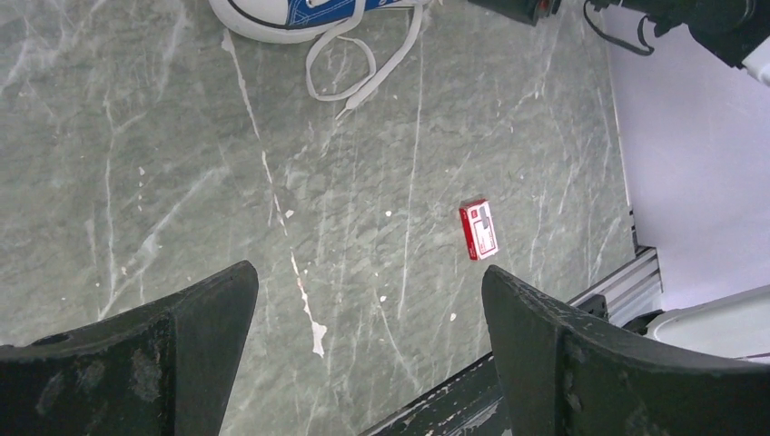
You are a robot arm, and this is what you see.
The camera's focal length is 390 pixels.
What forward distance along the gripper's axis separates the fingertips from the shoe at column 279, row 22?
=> ~26.6cm
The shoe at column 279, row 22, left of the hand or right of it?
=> left
